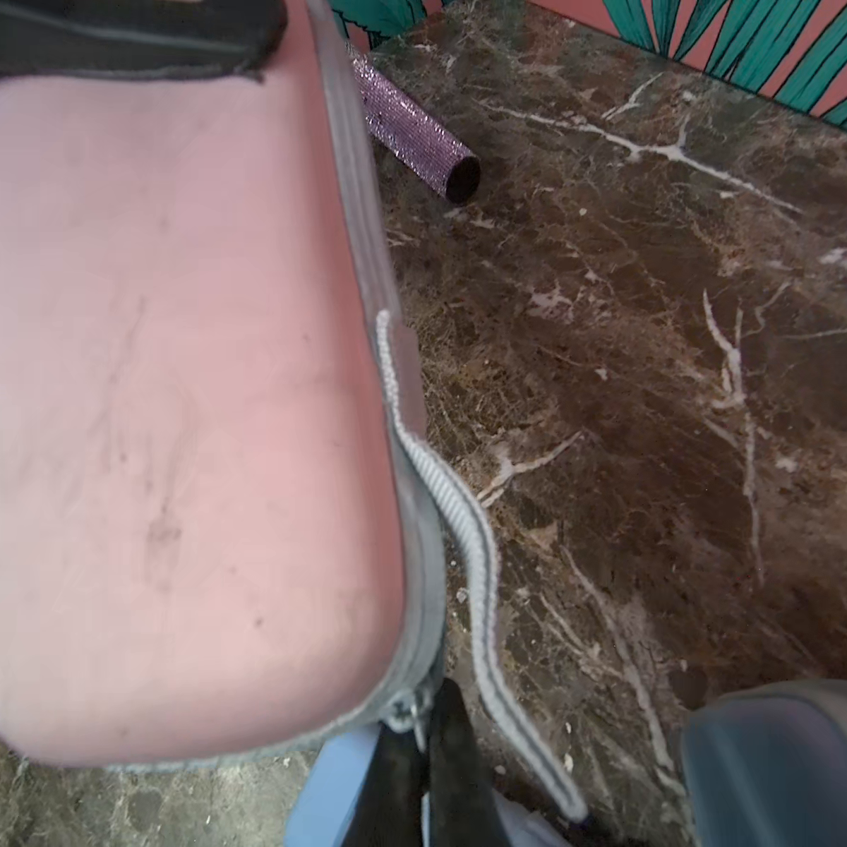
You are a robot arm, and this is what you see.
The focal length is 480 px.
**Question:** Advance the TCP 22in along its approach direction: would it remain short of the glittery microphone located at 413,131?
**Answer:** No

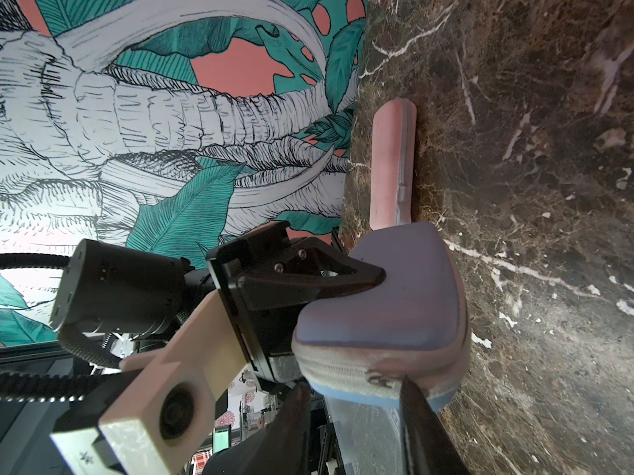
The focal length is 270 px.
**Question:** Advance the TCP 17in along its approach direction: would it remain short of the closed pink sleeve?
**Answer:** No

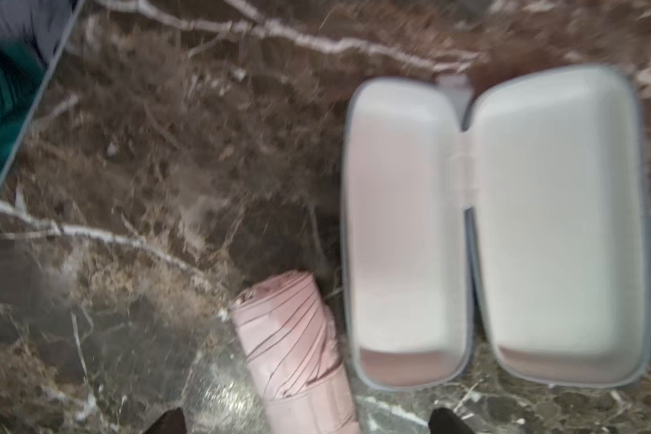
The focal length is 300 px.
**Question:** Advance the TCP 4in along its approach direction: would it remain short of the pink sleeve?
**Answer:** No

